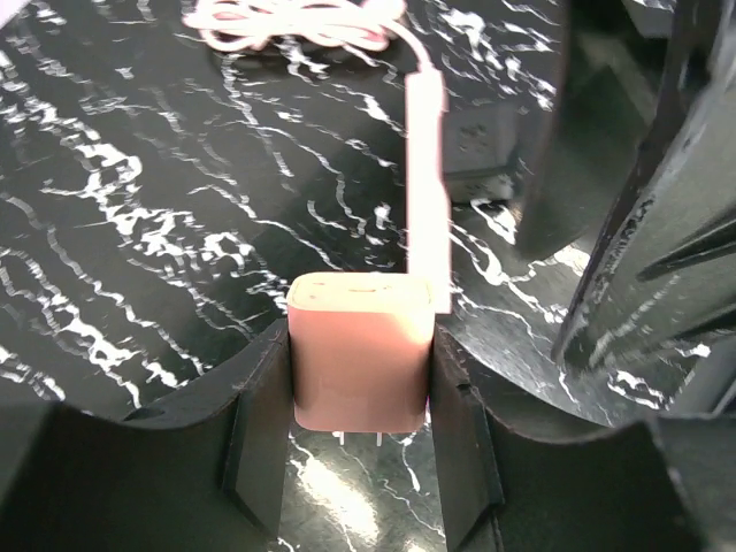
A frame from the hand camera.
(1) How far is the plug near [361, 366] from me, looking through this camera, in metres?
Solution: 0.124 m or so.
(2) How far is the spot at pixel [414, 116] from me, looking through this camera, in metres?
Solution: 0.367 m or so.
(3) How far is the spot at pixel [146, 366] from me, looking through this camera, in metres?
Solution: 0.381 m or so.
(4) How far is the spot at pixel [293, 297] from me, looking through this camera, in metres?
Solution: 0.125 m or so.
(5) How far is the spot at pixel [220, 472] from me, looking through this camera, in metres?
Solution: 0.069 m or so.
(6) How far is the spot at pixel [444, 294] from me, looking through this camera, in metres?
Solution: 0.351 m or so.
